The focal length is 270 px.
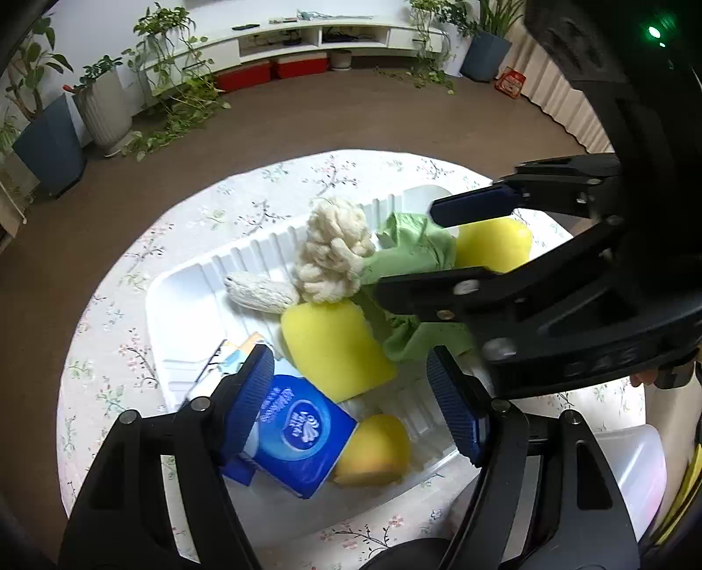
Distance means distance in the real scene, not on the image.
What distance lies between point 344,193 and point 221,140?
108.8 cm

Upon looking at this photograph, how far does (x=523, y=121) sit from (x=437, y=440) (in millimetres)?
2289

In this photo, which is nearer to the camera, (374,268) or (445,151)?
(374,268)

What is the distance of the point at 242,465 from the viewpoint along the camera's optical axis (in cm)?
10.4

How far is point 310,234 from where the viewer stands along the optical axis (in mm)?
166

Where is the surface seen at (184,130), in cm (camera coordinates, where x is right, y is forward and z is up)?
(-84.4, 104.3, 76.5)

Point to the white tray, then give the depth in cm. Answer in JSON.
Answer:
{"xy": [184, 285], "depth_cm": 17.7}

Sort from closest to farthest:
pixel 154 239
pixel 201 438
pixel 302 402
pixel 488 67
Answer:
pixel 201 438, pixel 302 402, pixel 154 239, pixel 488 67

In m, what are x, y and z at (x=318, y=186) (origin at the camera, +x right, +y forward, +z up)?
(-0.030, 0.256, 0.092)

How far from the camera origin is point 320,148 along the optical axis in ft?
3.313

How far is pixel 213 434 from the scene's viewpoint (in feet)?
0.210

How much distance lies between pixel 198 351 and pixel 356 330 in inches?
4.61

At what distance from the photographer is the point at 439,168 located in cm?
29.0

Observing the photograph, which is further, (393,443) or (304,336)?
(304,336)

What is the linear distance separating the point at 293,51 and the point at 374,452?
1814mm

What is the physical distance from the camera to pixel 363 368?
15.4 centimetres

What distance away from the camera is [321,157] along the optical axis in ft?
0.914

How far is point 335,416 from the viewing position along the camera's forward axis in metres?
0.125
